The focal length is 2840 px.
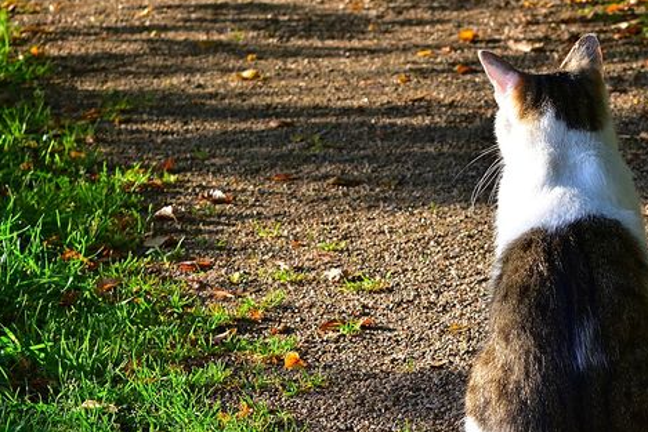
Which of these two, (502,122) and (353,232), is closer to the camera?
(502,122)

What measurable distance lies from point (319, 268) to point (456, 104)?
280 cm

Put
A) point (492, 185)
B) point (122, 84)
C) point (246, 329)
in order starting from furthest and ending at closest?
1. point (122, 84)
2. point (492, 185)
3. point (246, 329)

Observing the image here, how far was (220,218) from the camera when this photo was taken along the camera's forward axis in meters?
11.1

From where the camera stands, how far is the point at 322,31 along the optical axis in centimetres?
1481

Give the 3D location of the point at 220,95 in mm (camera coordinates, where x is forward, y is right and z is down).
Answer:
(13357, -487, -565)

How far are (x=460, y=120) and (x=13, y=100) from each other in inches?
82.1

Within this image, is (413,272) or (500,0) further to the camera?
(500,0)

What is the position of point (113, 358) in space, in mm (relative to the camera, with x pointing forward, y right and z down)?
(8803, -648, 439)

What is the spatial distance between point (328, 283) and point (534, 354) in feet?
11.3

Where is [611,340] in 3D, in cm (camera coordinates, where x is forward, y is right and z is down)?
(660, 67, 29)

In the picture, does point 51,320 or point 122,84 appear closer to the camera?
point 51,320

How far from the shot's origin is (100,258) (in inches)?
409

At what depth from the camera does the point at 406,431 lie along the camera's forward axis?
8200mm

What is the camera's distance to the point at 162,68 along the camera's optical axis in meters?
14.0

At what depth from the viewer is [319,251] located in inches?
414

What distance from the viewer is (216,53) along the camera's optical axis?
47.1 ft

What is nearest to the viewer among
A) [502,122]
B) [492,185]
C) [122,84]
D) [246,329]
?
[502,122]

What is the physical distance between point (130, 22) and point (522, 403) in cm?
888

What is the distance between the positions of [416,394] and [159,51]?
6.05m

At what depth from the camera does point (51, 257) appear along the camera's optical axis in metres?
10.1

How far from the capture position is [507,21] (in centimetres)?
1458

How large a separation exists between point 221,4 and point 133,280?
6020 mm
